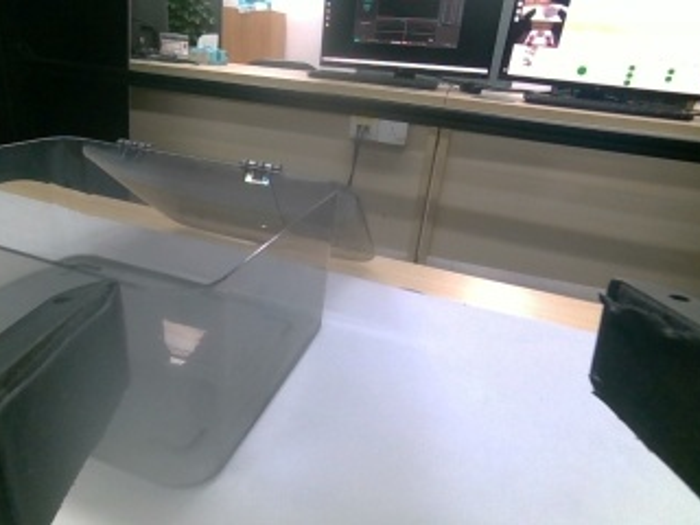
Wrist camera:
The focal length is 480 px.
If I'm looking through this camera, how far away is the lid at (237, 202)? I need it in meters. Reply in plain English. -> I'd say 0.332 m.
What depth would a depth sensor at the camera report for the box at (237, 327)? I need it in meters. Reply in plain English. -> Estimated at 0.185 m.
Ranking pixel (246, 178) and pixel (145, 294) by distance from the camera, which comes out farther? Reply in plain English. -> Pixel (246, 178) is more distant.
From where this photo was taken, how far away is pixel (488, 213)? I need it in meters. Reply in plain English. -> Around 1.475 m.
How far do you reckon the box at (237, 327) is from the lid at (237, 202)? I need it in meters. Reply in plain English. -> They're about 0.166 m apart.
Pixel (576, 57) vs pixel (127, 149), which is nearer the lens? Reply in plain English. -> Looks like pixel (127, 149).
For this image, determine the depth of pixel (219, 138). I need it in meters. Reply in plain English. -> Maybe 1.566 m.
Find out if pixel (392, 130) is farther than 3 m from the camera
Yes or no? -> no
